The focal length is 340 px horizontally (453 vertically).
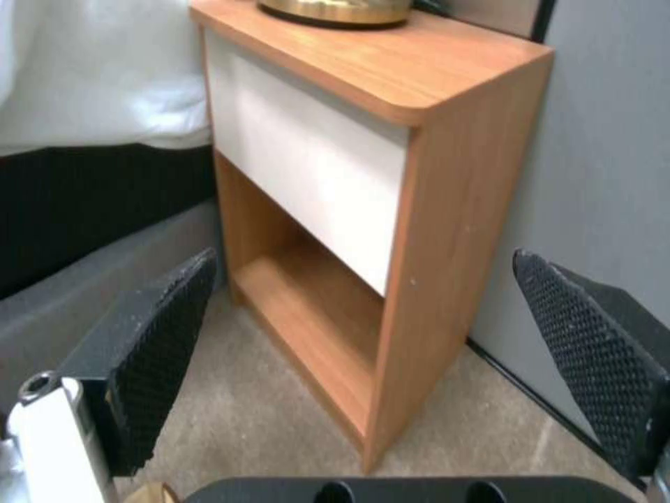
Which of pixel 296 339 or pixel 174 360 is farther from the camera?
pixel 296 339

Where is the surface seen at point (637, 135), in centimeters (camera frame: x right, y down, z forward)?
(35.8, -10.2, 40.3)

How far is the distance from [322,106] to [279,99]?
0.251 ft

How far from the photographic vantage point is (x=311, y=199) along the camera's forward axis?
42.5 centimetres

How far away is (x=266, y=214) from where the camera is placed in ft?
2.31

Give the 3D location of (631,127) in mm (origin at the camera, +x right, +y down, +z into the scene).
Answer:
(353, -109, 404)

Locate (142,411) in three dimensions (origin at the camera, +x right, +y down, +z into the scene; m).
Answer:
(-0.046, 0.029, 0.081)

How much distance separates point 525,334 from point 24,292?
0.79 m

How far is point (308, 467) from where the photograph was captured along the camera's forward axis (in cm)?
54.7

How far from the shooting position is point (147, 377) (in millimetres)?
82

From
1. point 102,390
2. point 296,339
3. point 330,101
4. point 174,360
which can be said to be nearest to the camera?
point 102,390

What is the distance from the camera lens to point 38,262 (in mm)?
472

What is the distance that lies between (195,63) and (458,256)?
0.45 meters

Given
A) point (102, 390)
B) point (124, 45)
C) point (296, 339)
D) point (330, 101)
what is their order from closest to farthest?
1. point (102, 390)
2. point (330, 101)
3. point (124, 45)
4. point (296, 339)

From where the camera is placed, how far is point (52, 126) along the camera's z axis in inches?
15.98

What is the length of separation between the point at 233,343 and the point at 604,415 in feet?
2.19

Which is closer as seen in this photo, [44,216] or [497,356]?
[44,216]

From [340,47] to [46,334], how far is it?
1.638ft

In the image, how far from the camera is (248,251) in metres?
0.71

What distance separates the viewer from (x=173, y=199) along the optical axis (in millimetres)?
593

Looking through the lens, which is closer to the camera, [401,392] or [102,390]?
[102,390]

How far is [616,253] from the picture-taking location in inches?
18.13

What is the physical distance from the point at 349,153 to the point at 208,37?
283mm
